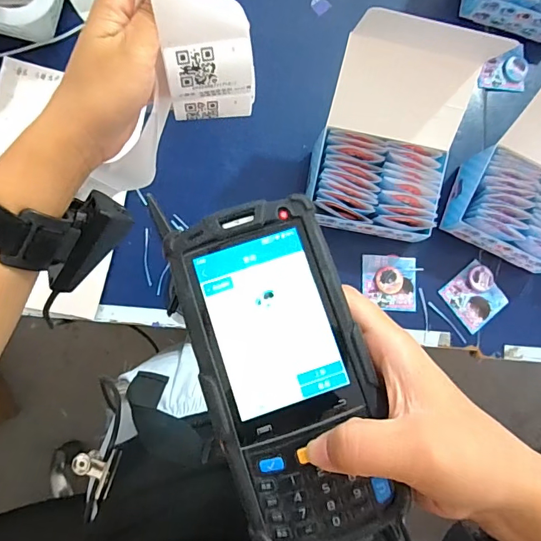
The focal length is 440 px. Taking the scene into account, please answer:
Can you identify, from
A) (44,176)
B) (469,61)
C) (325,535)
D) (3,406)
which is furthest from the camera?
(3,406)

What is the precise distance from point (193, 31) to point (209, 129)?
11.97 inches

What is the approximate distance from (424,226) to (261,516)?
40.3cm

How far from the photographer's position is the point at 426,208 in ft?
1.658

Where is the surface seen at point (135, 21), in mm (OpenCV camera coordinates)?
(-73, -134, 236)

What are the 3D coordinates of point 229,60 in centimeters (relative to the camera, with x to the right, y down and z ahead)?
(-2.4, -12.3, 25.6)

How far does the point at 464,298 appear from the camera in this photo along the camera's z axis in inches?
21.76

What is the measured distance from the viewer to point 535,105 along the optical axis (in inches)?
18.84

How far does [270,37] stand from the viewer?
0.574 m

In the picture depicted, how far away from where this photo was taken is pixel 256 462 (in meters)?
0.186

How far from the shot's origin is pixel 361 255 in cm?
54.9

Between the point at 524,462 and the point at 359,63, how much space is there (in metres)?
0.402

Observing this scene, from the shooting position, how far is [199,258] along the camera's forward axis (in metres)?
0.202

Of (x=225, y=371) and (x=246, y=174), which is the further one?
(x=246, y=174)

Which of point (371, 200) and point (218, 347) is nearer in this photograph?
point (218, 347)

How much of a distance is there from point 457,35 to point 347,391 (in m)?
0.403

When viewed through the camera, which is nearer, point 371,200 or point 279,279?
point 279,279

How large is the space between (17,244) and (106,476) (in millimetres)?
218

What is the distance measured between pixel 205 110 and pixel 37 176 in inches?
4.46

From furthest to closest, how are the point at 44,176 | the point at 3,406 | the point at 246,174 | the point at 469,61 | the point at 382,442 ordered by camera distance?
1. the point at 3,406
2. the point at 246,174
3. the point at 469,61
4. the point at 44,176
5. the point at 382,442

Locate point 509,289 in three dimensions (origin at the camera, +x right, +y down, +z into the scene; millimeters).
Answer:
(314, 24, 574)

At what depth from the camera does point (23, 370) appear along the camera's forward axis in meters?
1.146

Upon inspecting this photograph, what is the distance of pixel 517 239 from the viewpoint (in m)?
0.507
